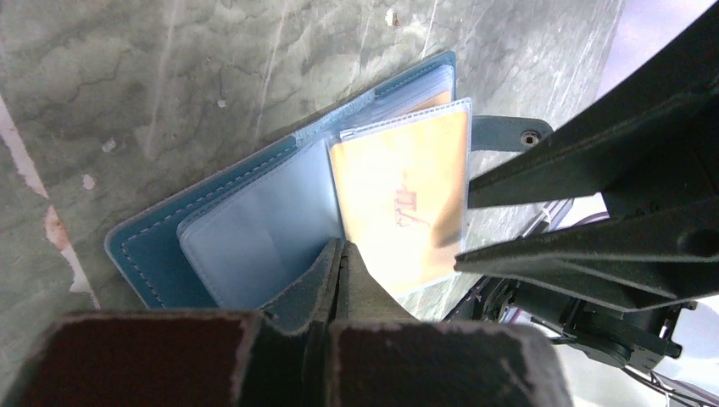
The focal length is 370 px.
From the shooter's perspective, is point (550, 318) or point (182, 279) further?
point (550, 318)

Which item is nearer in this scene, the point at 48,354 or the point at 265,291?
the point at 48,354

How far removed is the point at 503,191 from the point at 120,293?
0.464 feet

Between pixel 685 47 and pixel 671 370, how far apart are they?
32.4cm

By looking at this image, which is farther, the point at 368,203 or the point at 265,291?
the point at 368,203

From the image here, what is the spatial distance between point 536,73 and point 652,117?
181 millimetres

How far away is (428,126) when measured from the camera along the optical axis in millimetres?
132

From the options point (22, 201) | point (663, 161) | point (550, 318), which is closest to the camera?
point (22, 201)

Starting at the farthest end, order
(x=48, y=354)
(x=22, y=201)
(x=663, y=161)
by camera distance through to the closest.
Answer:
(x=663, y=161) > (x=22, y=201) > (x=48, y=354)

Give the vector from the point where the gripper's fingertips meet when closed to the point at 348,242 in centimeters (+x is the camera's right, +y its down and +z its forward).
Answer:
(0.2, -0.4, -1.2)

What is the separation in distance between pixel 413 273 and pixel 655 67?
4.51 inches

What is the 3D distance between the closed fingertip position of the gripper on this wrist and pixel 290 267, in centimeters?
2.9

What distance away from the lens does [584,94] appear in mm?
436

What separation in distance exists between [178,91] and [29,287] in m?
0.054

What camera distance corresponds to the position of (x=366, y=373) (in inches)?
1.21

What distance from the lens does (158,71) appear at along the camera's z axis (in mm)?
83

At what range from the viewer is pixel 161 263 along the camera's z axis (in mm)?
95

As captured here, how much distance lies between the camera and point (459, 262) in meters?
0.152

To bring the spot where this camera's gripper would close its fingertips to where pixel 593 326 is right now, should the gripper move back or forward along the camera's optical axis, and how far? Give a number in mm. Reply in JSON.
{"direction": "forward", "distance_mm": 195}

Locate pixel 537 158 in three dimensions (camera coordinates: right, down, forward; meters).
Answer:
(0.070, -0.019, 0.141)

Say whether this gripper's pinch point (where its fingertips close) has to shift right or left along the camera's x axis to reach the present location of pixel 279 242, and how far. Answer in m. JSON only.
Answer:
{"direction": "left", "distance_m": 0.020}

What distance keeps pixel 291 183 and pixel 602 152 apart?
113 millimetres

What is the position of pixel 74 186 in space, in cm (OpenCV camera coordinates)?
(-6.1, -0.4, 7.8)

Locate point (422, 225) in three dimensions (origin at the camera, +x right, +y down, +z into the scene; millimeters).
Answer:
(27, 8, 152)

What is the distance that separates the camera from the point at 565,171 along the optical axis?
14.5 centimetres

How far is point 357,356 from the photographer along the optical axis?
32mm

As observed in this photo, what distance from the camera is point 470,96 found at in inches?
8.13
